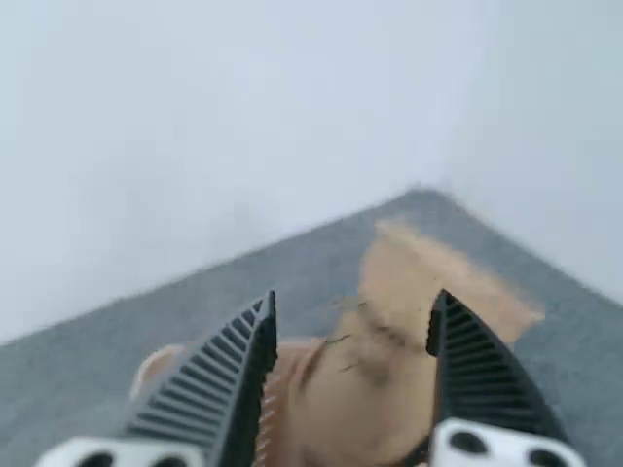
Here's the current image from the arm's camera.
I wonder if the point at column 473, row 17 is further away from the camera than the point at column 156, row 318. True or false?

true

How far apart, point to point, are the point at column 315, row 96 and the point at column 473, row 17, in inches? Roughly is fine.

Going straight from the point at column 315, row 96 to the point at column 473, row 17 covers 10 inches.

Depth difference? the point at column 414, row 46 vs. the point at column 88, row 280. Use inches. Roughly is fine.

From the viewpoint, the point at column 414, row 46 is farther than the point at column 88, row 280 by approximately 4 inches.

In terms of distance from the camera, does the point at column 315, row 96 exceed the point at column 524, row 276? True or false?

false

